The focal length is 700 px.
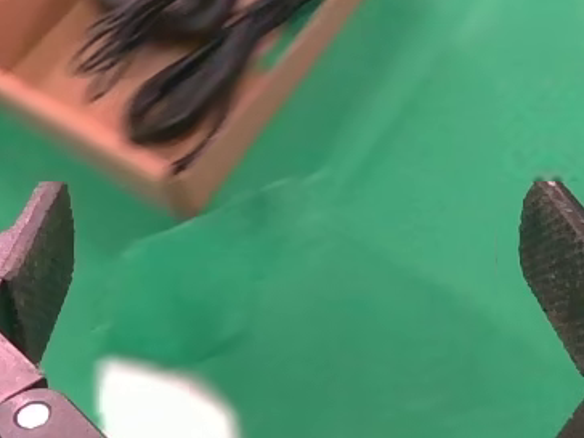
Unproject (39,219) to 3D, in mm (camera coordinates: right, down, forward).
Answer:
(-50, 0, 136)

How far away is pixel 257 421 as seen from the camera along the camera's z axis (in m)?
0.343

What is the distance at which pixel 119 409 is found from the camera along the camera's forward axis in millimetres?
348

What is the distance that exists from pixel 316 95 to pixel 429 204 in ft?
0.311

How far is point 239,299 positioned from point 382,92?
0.151 meters

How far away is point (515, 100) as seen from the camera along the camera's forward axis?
1.339 feet

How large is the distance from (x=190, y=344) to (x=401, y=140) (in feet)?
0.538

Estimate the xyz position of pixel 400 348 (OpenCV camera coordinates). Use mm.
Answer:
(53, 64, 355)

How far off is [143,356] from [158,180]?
0.296 feet

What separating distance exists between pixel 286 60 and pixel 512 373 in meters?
0.201

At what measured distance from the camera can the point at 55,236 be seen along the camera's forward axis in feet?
0.467

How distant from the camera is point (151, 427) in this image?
345mm

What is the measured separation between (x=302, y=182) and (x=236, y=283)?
6.9 cm

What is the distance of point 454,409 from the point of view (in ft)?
1.121

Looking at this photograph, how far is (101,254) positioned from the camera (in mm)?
383

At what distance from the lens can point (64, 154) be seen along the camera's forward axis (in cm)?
41.0

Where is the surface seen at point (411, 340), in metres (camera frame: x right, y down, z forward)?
(0.059, 0.060, 0.356)

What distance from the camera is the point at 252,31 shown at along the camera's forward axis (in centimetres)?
41.2
